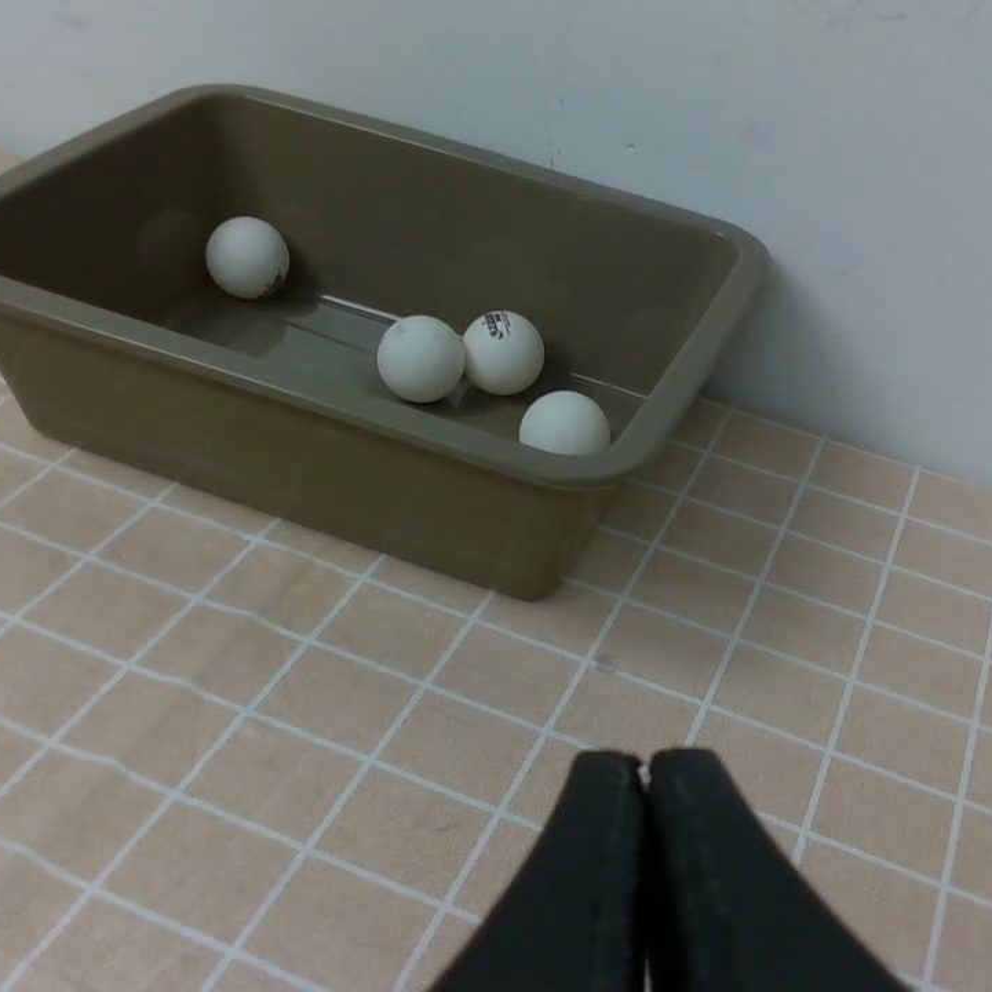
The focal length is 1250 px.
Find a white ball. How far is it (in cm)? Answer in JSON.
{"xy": [243, 252], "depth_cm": 61.3}
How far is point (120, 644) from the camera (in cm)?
44.8
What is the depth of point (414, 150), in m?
0.599
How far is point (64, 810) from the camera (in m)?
0.390
